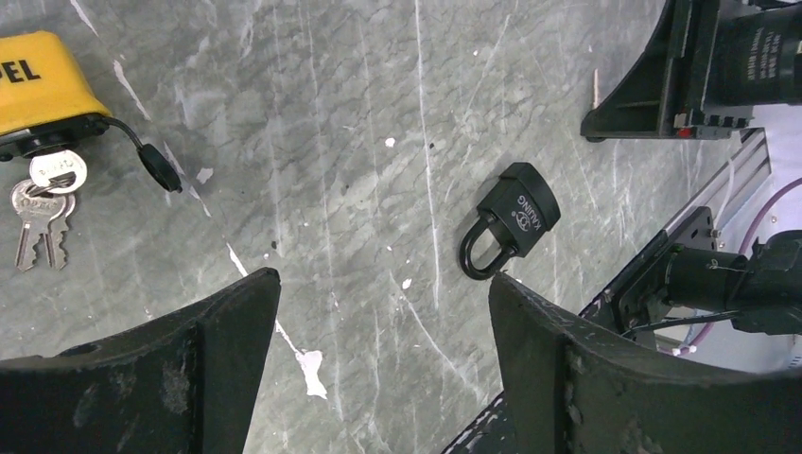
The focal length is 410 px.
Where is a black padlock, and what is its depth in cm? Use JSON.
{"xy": [519, 208], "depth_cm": 29.4}
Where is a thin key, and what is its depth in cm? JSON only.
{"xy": [54, 236], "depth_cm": 18.2}
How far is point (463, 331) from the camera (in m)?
0.31
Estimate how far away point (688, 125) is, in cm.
27.4
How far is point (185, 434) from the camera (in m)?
0.09
